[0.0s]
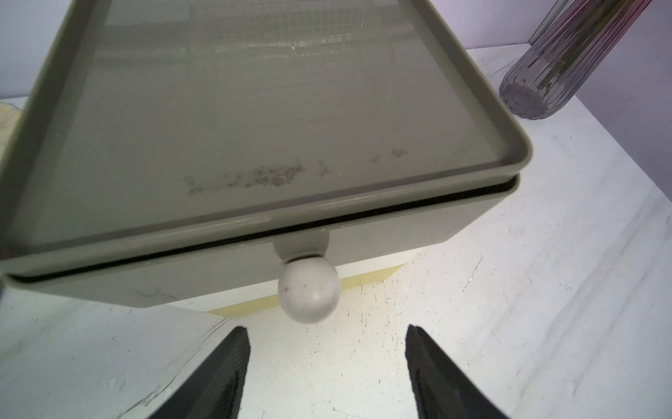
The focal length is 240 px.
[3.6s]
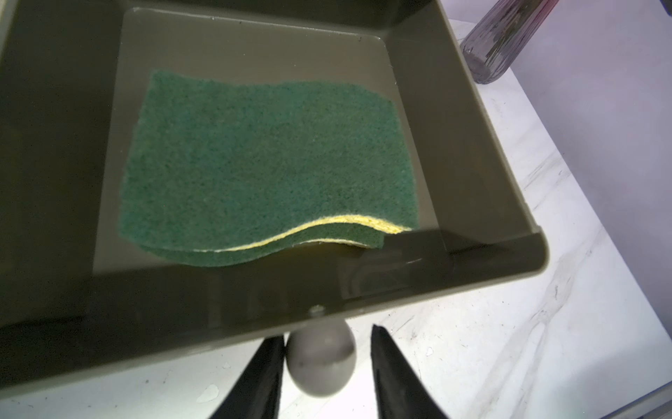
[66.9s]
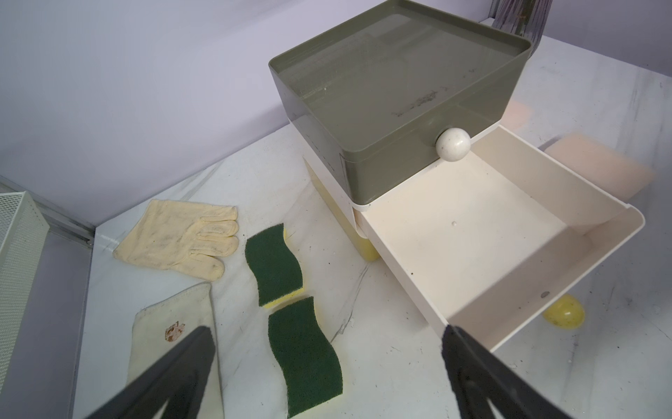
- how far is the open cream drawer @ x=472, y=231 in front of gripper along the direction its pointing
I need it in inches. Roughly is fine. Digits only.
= 7
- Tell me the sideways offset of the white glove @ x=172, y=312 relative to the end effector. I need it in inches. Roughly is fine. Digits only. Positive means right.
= -10
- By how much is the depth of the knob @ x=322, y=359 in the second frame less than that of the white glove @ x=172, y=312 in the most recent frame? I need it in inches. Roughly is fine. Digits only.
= 12
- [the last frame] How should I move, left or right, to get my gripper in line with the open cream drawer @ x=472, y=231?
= right
